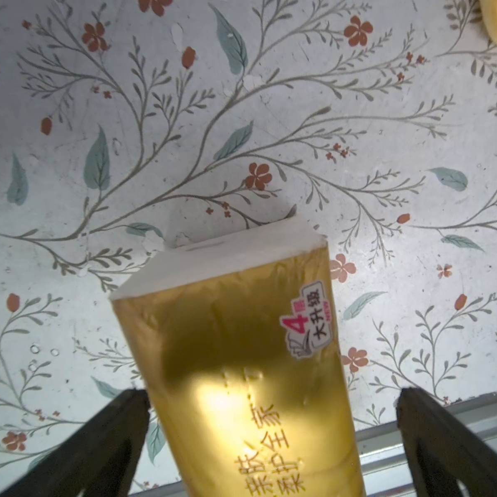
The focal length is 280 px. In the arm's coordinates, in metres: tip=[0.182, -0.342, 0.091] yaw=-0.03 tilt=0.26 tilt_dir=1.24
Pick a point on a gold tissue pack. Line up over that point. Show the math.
Gold tissue pack: pixel (226, 309)
Spot straight below the gripper: (279, 386)
Gap right in the picture ~ -0.018 m
Gap up in the picture ~ 0.028 m
Picture right, in the arm's axes = (cos(yaw), sin(yaw)) = (cos(-0.03), sin(-0.03)) = (1.000, -0.030)
Picture up, in the arm's axes = (-sin(yaw), cos(yaw)) = (0.030, 1.000)
Move = gap right * picture right + gap up * picture up = -0.018 * (1.000, -0.030) + 0.028 * (0.030, 1.000) = (-0.017, 0.029) m
Goal = tip + move = (0.182, -0.342) + (-0.017, 0.029) = (0.165, -0.313) m
Distance to move = sqrt((-0.017)**2 + 0.029**2) = 0.034 m
Lined up before moving (within 0.02 m)? 0.034 >= 0.02, so no
